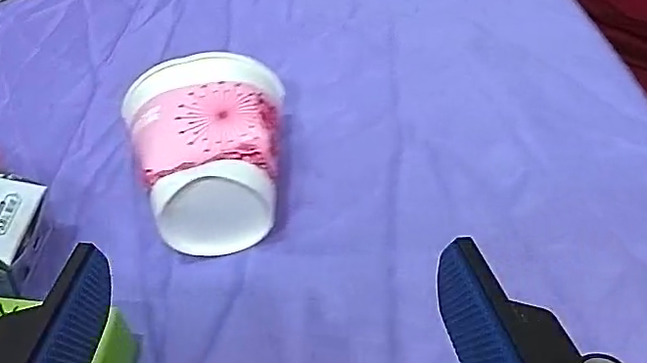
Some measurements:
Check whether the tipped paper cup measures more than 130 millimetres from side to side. No
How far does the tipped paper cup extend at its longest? Approximately 97 millimetres
